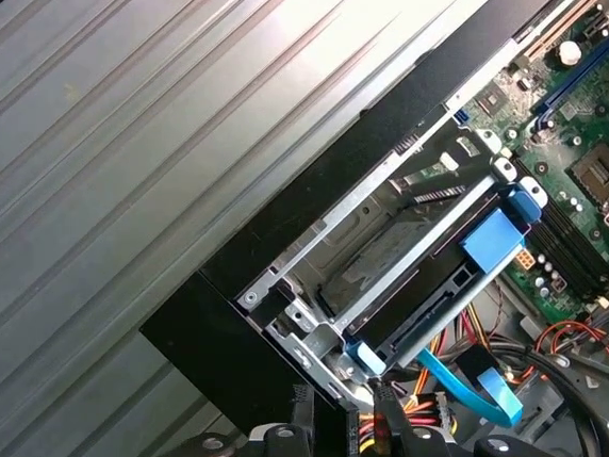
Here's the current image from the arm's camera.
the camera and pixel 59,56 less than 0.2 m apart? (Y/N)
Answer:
N
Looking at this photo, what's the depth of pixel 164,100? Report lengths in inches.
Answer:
around 13.7 in
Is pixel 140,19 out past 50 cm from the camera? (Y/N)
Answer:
N
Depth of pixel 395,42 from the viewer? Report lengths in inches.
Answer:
around 14.2 in
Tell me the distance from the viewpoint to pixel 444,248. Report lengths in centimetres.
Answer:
around 20.2 cm
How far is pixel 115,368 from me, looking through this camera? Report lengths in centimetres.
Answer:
around 34.3 cm
